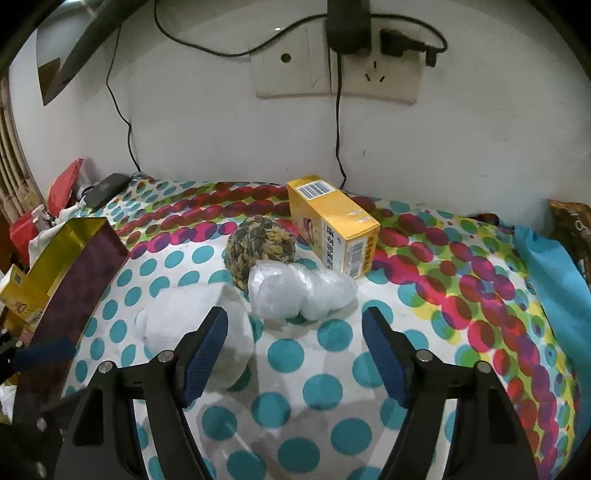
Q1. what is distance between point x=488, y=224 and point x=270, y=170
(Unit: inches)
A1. Roughly 11.5 inches.

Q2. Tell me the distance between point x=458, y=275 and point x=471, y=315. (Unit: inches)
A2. roughly 1.6 inches

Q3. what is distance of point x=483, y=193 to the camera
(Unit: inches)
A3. About 7.5 inches.

